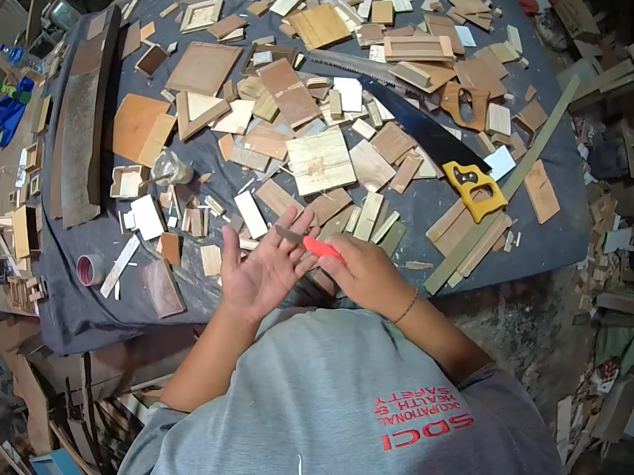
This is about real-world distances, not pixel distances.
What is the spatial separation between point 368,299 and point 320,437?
0.197 m

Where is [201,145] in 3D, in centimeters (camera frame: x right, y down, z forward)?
(-26.7, -21.3, 60.2)

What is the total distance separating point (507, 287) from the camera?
1.293 m

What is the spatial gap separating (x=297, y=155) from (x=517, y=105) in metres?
0.588

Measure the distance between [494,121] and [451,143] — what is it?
0.134 m

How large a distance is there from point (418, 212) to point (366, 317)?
28.2cm

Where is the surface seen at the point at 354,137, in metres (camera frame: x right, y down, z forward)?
(0.079, -0.213, 0.581)

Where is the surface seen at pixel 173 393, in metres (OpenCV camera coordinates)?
(-0.212, 0.230, 0.340)

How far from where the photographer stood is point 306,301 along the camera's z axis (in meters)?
0.581

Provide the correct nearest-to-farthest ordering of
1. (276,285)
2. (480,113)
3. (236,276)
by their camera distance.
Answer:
(236,276), (276,285), (480,113)

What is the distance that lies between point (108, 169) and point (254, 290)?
59.3 cm

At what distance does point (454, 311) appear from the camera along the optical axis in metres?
1.294

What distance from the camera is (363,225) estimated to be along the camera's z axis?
0.573 metres

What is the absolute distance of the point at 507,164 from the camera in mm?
551

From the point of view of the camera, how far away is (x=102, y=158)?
609 millimetres

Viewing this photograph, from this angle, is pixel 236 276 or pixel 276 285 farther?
pixel 276 285

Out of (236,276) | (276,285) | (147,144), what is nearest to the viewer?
(236,276)

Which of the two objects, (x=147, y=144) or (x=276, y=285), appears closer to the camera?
(x=276, y=285)

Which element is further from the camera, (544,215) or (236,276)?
(544,215)

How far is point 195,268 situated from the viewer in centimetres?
60.3

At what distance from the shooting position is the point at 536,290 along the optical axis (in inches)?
49.78

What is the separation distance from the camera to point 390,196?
58.3 centimetres

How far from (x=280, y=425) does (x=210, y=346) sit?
187 mm
